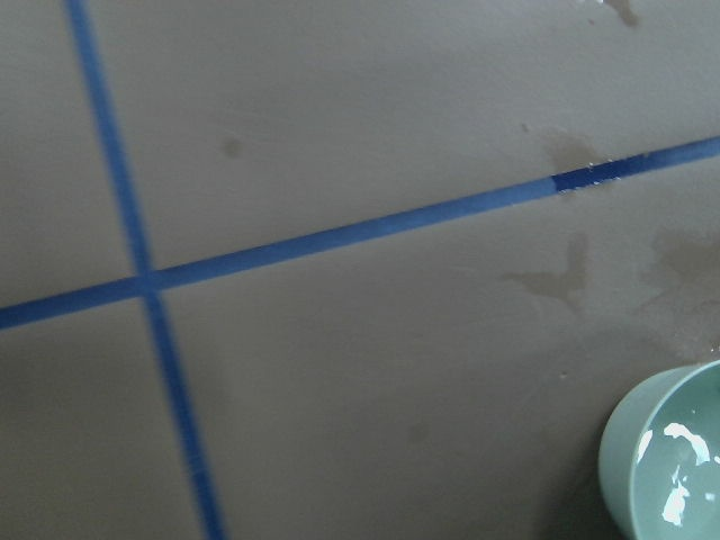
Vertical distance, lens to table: 0.272 metres
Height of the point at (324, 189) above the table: 0.000 metres
